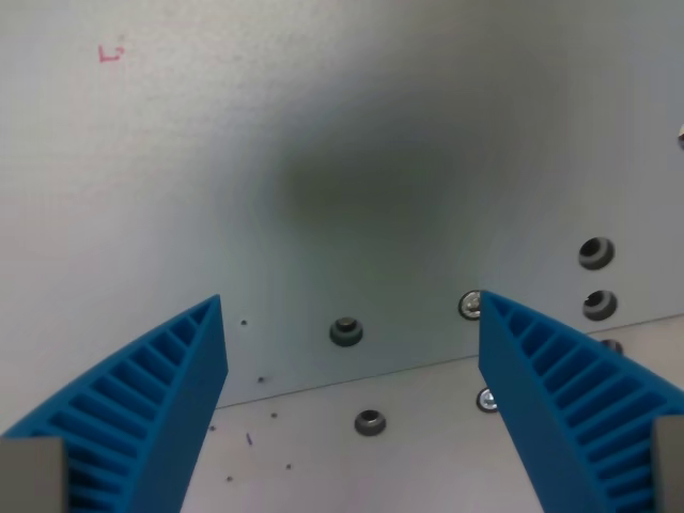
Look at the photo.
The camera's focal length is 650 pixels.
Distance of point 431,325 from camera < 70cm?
yes
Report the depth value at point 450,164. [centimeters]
31.8cm
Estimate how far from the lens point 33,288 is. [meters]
0.339m
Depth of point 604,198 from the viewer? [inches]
12.9in
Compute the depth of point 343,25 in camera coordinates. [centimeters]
29.2cm
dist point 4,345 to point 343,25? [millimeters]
244mm
